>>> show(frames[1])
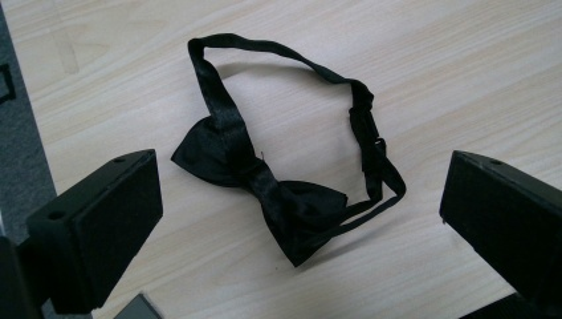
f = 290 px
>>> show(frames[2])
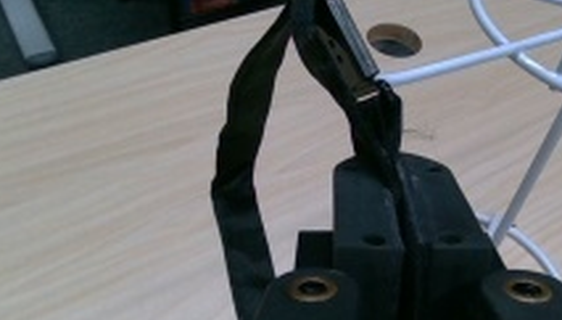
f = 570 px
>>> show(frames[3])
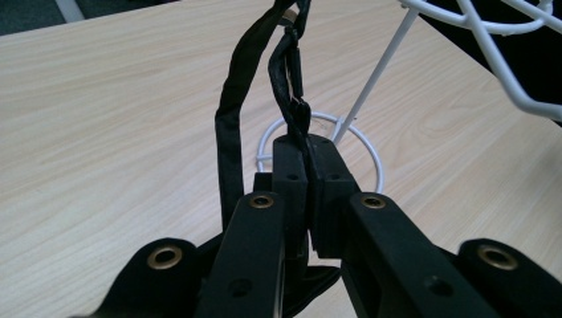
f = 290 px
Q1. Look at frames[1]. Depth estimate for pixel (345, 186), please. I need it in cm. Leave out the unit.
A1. 17.1

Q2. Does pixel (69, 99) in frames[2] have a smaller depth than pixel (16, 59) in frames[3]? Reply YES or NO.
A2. NO.

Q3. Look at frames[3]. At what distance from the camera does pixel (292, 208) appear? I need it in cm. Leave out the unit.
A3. 8.6

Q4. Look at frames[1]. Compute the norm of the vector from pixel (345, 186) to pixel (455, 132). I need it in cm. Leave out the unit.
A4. 7.6

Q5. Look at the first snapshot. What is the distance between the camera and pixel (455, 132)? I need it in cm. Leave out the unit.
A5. 17.5

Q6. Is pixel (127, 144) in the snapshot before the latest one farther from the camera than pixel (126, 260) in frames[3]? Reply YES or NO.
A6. YES.

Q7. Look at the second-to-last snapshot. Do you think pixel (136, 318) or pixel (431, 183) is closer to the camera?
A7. pixel (431, 183)

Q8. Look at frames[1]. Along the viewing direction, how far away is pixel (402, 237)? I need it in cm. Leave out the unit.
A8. 16.6

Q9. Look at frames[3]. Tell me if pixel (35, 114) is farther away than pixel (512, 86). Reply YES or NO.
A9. YES.

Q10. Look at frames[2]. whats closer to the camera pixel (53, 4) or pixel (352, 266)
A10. pixel (352, 266)

